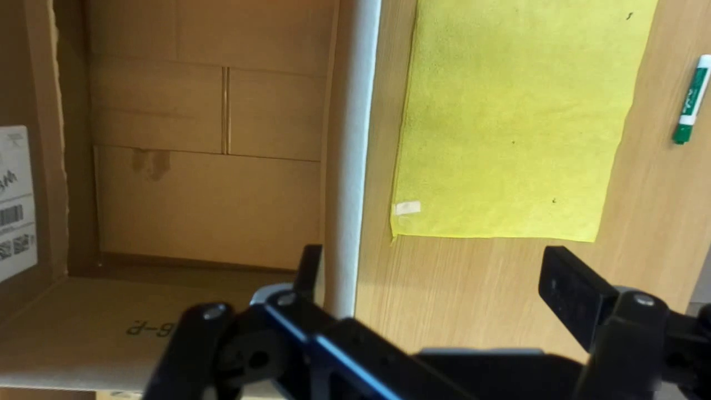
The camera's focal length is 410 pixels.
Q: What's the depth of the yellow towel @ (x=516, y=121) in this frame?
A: ~56.7 centimetres
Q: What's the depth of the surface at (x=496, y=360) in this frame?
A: ~9.4 centimetres
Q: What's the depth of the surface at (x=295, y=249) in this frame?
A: ~59.3 centimetres
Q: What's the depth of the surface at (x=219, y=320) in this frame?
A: ~10.4 centimetres
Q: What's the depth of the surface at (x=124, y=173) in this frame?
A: ~55.7 centimetres
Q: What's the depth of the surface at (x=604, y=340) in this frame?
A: ~9.1 centimetres
